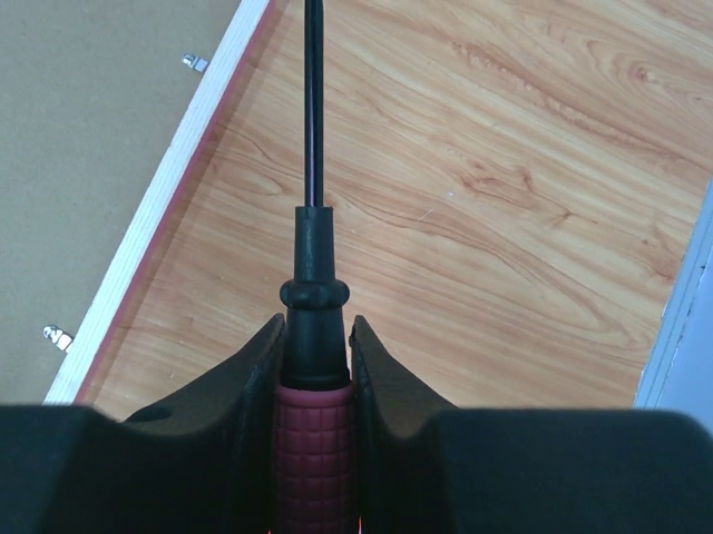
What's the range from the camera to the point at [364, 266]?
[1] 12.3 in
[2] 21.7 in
1
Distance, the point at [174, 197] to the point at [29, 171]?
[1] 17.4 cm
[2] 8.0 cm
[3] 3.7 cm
2
